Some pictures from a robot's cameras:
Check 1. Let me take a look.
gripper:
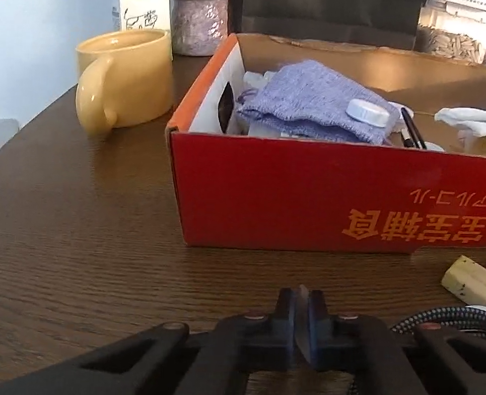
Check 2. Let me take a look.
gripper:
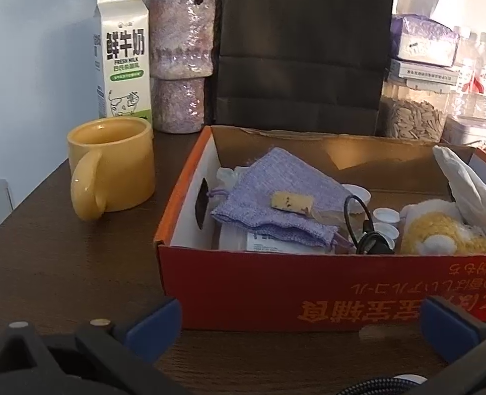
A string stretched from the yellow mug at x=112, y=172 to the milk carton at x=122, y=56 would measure 22 centimetres.
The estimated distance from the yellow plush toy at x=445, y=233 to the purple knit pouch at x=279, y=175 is 15 centimetres.
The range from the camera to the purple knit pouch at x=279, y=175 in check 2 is 34 centimetres.
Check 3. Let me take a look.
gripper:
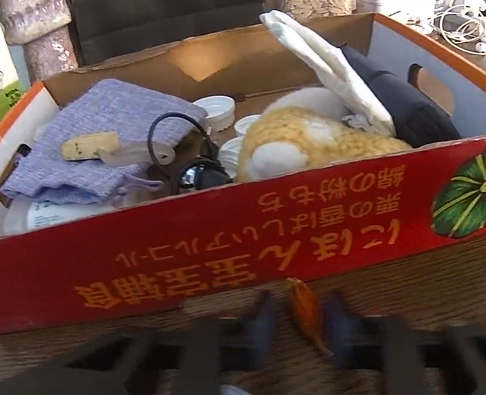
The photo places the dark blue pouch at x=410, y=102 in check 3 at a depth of 18 centimetres.
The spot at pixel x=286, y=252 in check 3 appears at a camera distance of 16 centimetres.
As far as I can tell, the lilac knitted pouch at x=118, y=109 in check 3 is 26 centimetres from the camera.
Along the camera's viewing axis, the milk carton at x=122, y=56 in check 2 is 49 centimetres out.
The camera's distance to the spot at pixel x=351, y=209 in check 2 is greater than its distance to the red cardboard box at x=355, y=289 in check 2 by 11 centimetres.
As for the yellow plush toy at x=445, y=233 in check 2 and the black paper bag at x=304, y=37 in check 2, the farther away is the black paper bag.
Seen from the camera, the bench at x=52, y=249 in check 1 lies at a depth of 21 centimetres.
